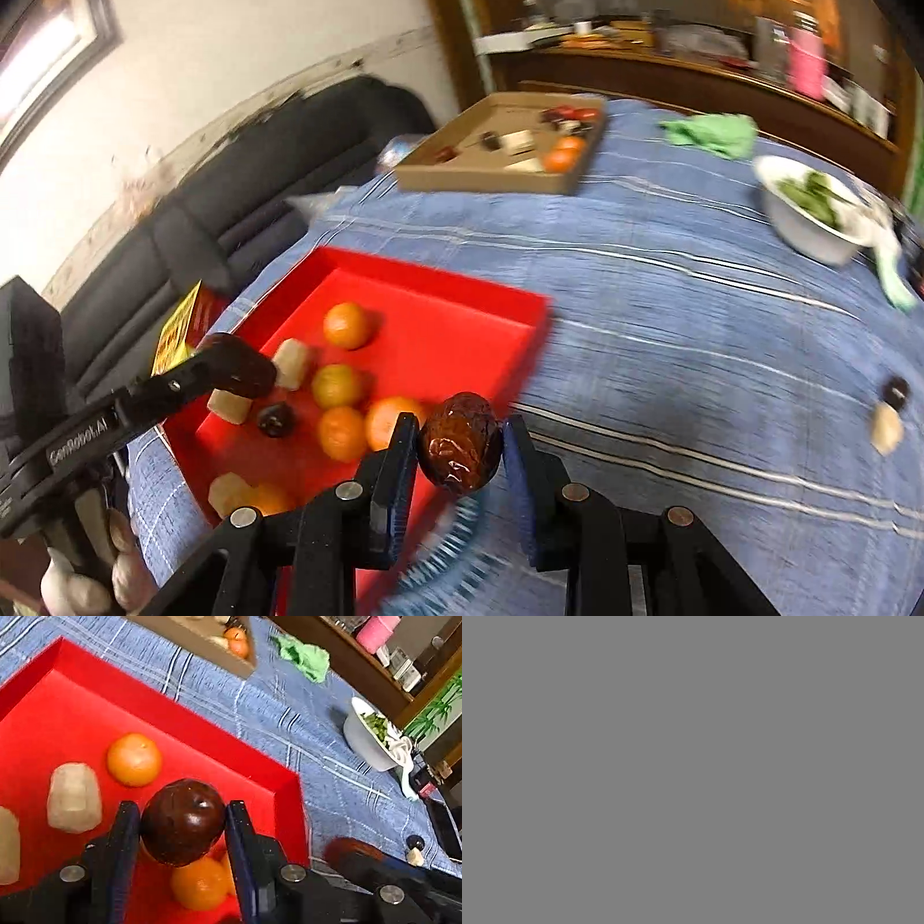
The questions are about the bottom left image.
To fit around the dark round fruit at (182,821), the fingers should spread 0.027 meters.
